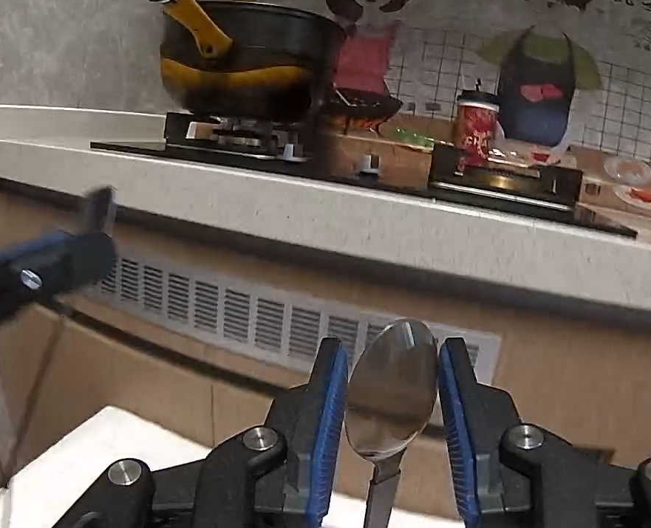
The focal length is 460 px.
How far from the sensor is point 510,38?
31.50 inches

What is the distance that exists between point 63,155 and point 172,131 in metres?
0.243

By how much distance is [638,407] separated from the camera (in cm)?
35.0

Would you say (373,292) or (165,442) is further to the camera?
(165,442)

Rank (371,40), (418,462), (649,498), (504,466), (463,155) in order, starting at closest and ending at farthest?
(649,498)
(504,466)
(418,462)
(463,155)
(371,40)

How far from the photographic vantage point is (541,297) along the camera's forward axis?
36.3 cm

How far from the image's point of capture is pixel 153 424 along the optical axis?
541 millimetres

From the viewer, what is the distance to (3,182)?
0.573m

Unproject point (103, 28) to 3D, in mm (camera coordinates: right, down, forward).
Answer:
(-471, -459, 756)

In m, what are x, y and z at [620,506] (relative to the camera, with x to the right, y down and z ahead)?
(0.052, 0.047, 0.062)

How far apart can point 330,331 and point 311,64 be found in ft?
1.335

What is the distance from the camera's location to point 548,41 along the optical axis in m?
0.774

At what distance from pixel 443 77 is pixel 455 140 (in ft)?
0.507

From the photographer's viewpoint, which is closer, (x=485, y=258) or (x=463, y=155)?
(x=485, y=258)

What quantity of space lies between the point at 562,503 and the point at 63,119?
90.6cm

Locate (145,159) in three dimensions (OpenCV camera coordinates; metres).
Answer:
(-0.190, -0.105, 0.441)

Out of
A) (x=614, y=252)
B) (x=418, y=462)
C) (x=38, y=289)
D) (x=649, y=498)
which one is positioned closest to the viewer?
(x=649, y=498)

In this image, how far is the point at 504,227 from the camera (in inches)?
13.30

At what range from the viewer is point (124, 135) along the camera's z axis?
891 mm

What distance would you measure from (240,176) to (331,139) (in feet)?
1.988

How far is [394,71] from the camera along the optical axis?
895 millimetres

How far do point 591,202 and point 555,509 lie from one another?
916 millimetres
